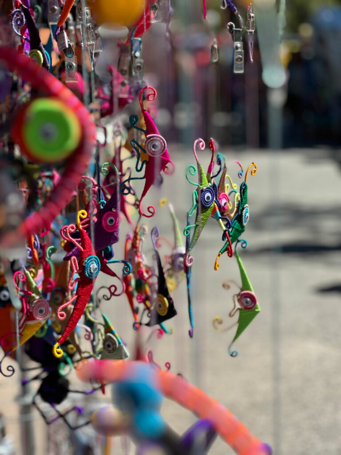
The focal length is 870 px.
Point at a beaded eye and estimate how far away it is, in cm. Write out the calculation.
Location: (46, 131)
Endpoints: (16, 121), (79, 140)
Size in the image = √((79 − 16)² + (140 − 121)²) = 66 px
Real size ≈ 3.0 cm
Distance from the camera = focal length × real size ÷ size in the image = 870 × 3.0 ÷ 66 = 39.5 cm
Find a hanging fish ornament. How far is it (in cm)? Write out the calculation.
Location: (83, 281)
Endpoints: (60, 356), (84, 210)
Size in the image = √((84 − 60)² + (356 − 210)²) = 148 px
Real size ≈ 8.9 cm
Distance from the camera = focal length × real size ÷ size in the image = 870 × 8.9 ÷ 148 = 52.3 cm
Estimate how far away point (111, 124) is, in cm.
67.1
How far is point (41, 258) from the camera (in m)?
0.61
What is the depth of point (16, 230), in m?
0.41
